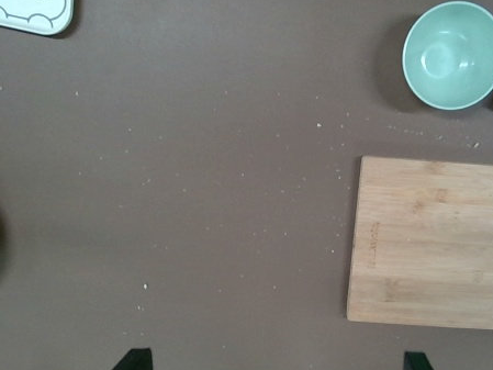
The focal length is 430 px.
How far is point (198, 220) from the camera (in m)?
0.59
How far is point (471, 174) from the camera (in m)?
0.56
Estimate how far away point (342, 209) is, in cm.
58.5
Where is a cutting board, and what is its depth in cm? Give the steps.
Location: (440, 227)
Edges: (471, 327), (482, 165)
Size in the image = √((482 - 471)² + (327 - 165)²) = 162 px
True size ≈ 23.6 cm
Distance from the camera = focal length · true size / size in the image = 430 · 23.6 / 162 = 62.6 cm
